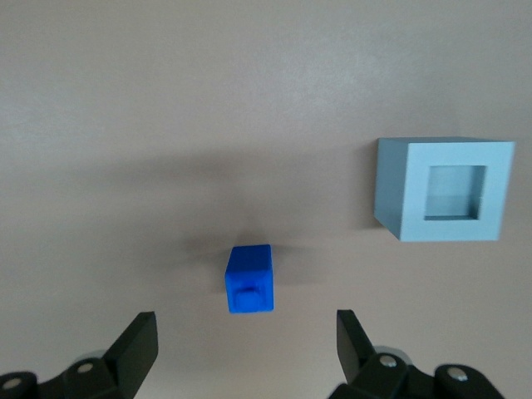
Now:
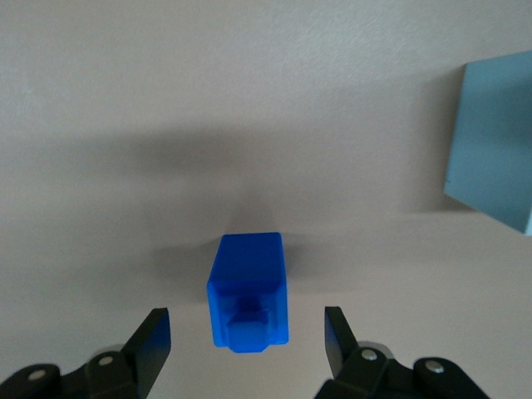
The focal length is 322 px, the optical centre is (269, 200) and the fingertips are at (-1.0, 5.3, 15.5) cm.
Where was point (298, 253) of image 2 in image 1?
[282, 257]
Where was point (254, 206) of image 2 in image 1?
[253, 227]
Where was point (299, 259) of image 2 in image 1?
[283, 261]
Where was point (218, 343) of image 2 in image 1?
[232, 310]
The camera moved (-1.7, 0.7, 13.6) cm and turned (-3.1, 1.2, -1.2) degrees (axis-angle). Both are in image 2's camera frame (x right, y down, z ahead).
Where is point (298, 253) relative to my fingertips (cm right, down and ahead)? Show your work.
Match in image 1: (282, 257)
Lens distortion: small
Corrected for the turn = (282, 257) rotated by (3.1, -1.2, 1.2) degrees = (274, 239)
Shift in x = 274 − 298 = -24 px
Pixels from centre = 274 − 269 = 5 px
Depth = (focal length × move right − pixels from centre × move ahead) ÷ shift = (322 × (-1.7) − 5 × 13.6) ÷ (-24) = (-547.4 − 68) ÷ (-24) = -615.4 ÷ (-24) = 25.6 cm
Right of the camera = (x − centre x) × depth ÷ focal length = (298 − 269) × 25.6 ÷ 322 = 2.3 cm
Down from the camera = (y − centre y) × depth ÷ focal length = (253 − 200) × 25.6 ÷ 322 = 4.2 cm
From the fingertips = (right, down, depth) − fingertips = (2.3, 4.2, 25.6) − (-1.0, 5.3, 15.5) = (3.3, -1.1, 10.1) cm
If I closed now, would that point be between the fingertips? no
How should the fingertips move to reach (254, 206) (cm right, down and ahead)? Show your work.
Match in image 1: (253, 227)
Lens distortion: small
Corrected for the turn = (253, 227) rotated by (3.1, -1.2, 1.2) degrees = (246, 209)
Shift in x = 246 − 254 = -8 px, too small to triangulate
Estimated depth ≈ 23.8 cm
Right of the camera = (x − centre x) × depth ÷ focal length = (254 − 269) × 23.8 ÷ 322 = -1.1 cm
Down from the camera = (y − centre y) × depth ÷ focal length = (206 − 200) × 23.8 ÷ 322 = 0.4 cm
From the fingertips = (right, down, depth) − fingertips = (-1.1, 0.4, 23.8) − (-1.0, 5.3, 15.5) = (-0.1, -4.9, 8.3) cm
If I closed now, would that point be between the fingertips? no
